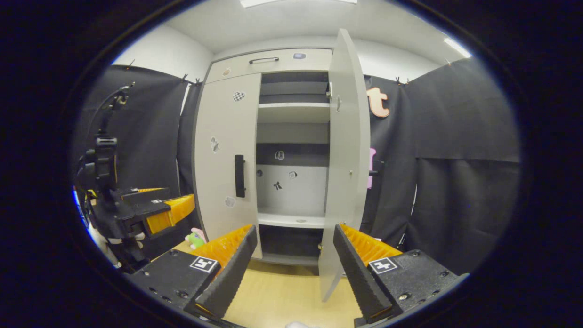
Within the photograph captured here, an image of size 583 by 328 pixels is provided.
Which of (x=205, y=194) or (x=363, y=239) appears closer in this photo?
(x=363, y=239)

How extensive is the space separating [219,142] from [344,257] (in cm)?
50.2

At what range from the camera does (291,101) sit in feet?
2.396

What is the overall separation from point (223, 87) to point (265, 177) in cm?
56.8

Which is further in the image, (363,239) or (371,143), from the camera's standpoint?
(371,143)

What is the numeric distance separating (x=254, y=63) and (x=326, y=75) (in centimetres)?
28.6

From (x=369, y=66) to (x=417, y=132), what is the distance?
764 mm

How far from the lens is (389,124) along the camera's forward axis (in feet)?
2.944

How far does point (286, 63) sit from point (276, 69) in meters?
0.049

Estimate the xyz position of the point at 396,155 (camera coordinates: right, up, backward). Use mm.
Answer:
(768, 83, -913)

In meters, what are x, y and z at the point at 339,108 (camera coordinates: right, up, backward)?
(0.108, 0.143, -0.310)

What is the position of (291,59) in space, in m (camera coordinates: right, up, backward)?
(-0.002, 0.449, -0.442)

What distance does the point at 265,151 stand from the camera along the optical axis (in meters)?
0.821

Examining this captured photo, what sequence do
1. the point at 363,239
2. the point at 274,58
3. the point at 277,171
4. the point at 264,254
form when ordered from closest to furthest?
1. the point at 363,239
2. the point at 274,58
3. the point at 264,254
4. the point at 277,171

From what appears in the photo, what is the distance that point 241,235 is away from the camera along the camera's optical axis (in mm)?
122

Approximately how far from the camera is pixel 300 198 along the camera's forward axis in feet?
2.693

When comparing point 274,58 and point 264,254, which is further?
point 264,254

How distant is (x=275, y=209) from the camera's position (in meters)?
0.749

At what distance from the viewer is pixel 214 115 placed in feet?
1.538

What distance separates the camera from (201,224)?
0.509 metres

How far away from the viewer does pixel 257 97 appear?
0.456 metres

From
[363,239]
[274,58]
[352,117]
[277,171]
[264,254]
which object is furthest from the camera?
[277,171]

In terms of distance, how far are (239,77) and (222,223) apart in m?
0.636
